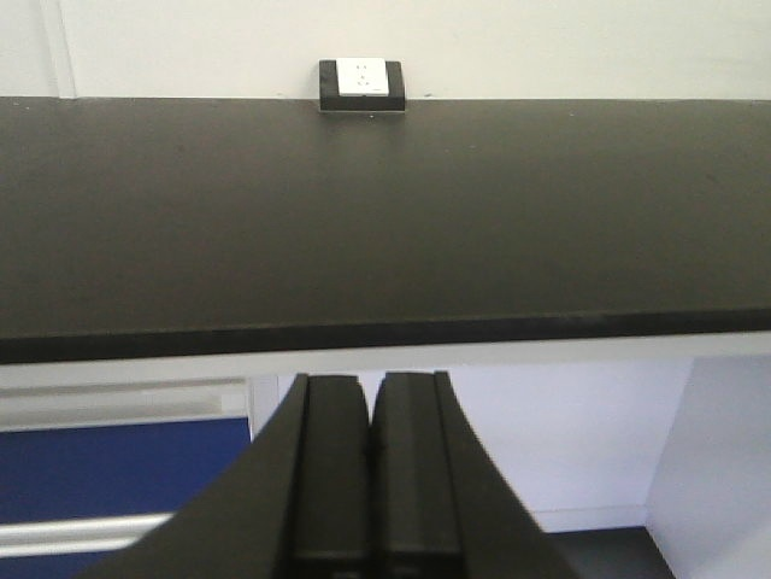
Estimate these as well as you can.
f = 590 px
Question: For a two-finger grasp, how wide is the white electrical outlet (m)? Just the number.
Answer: 0.084

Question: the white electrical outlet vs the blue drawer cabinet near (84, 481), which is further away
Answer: white electrical outlet

